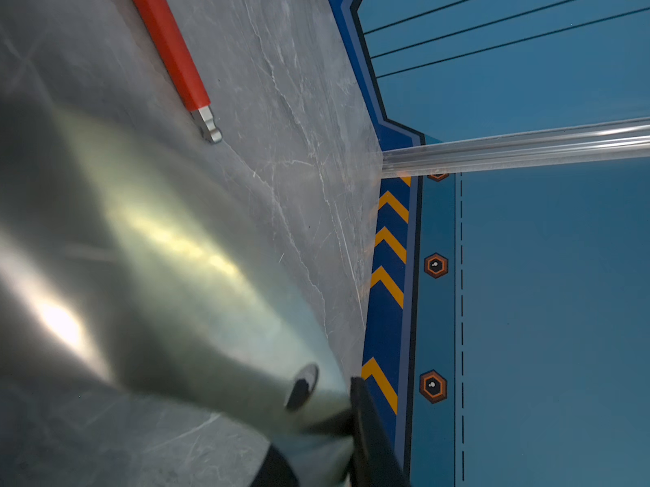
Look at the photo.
* **pixel column 461, row 471 observed depth:** 412mm
* **measured depth of pixel column 456, row 39:** 371mm
* **sensor-to-pixel column 446, row 165 distance:** 557mm
* **nearer of pixel column 440, row 319 and pixel column 187, row 429:** Pixel column 187, row 429
* **depth to pixel column 463, row 340:** 464mm
* **measured depth of pixel column 382, row 141:** 583mm
